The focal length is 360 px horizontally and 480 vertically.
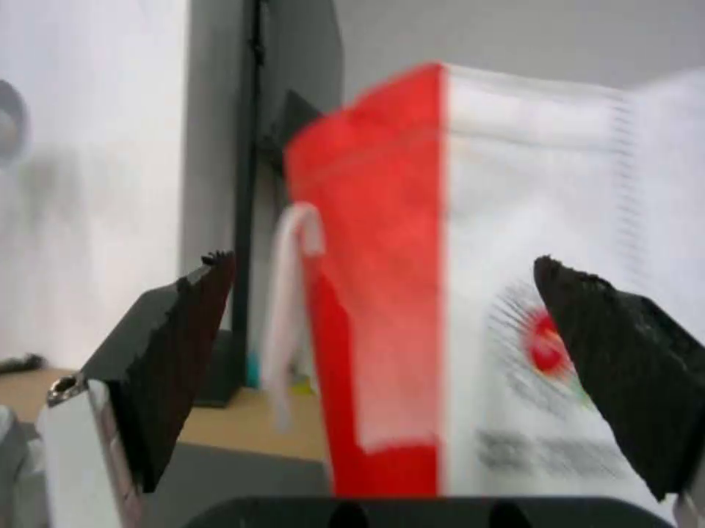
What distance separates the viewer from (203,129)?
86.4 cm

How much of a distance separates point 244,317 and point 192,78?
447 millimetres

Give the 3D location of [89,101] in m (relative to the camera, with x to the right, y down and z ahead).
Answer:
(-0.619, -0.283, 0.823)

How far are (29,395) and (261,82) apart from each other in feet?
2.29

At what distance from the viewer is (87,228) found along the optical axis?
2.711 ft

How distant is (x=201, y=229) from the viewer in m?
0.88

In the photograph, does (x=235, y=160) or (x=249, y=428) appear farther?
(x=235, y=160)

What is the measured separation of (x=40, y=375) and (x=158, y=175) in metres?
0.42

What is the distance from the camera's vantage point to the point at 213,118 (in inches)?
35.41

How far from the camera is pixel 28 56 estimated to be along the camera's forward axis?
32.89 inches

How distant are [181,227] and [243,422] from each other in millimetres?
384

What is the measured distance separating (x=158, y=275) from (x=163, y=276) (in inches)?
0.49

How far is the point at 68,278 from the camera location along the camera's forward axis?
0.83 m

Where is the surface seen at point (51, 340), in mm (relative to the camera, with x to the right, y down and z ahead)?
(-719, 136, 835)

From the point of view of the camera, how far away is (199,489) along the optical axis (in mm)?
435

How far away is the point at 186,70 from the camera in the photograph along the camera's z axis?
2.623 ft

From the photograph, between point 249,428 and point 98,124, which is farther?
point 98,124

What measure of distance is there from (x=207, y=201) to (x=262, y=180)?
15.7 centimetres

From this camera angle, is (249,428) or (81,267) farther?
(81,267)

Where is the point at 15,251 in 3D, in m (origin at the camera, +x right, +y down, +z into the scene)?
(-0.811, -0.022, 0.844)

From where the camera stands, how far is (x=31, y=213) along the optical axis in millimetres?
841
